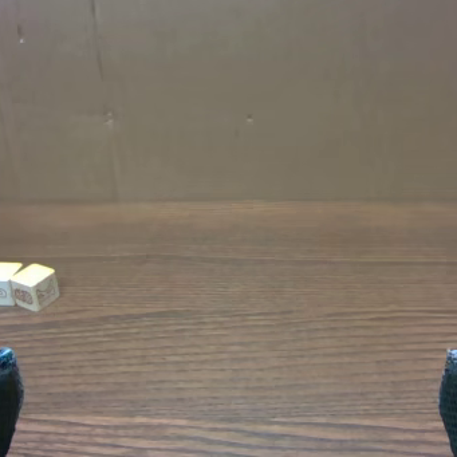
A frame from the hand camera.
Input: Choose right or left: which side of the gripper is the pale block at (34, 283) on in the image?
(a) right (b) left
Output: b
Input: Would 50 centimetres of travel straight ahead put the fingertips short of the pale block at (34, 283)?
(a) Yes (b) No
Output: b
